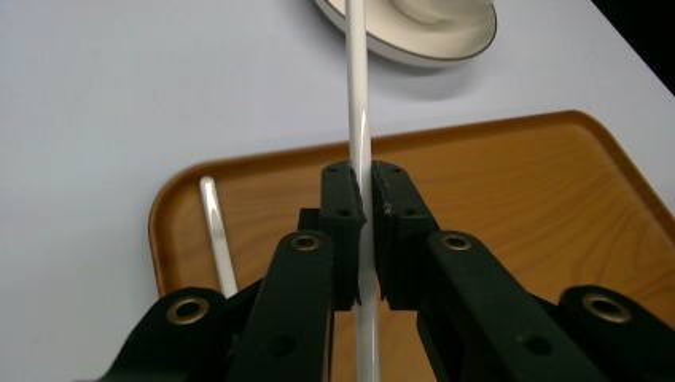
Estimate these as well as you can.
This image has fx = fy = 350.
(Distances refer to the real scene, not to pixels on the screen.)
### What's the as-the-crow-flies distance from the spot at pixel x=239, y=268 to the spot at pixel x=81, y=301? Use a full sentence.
The real-world distance between the spot at pixel x=239, y=268 and the spot at pixel x=81, y=301 is approximately 65mm.

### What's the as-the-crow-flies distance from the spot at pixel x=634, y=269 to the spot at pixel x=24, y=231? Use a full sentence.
The real-world distance between the spot at pixel x=634, y=269 and the spot at pixel x=24, y=231 is approximately 379mm.

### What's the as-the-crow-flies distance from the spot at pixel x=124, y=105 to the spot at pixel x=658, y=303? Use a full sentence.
The real-world distance between the spot at pixel x=124, y=105 and the spot at pixel x=658, y=303 is approximately 380mm.

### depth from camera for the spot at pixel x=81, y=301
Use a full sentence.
Seen from the camera, the spot at pixel x=81, y=301 lies at a depth of 145mm.

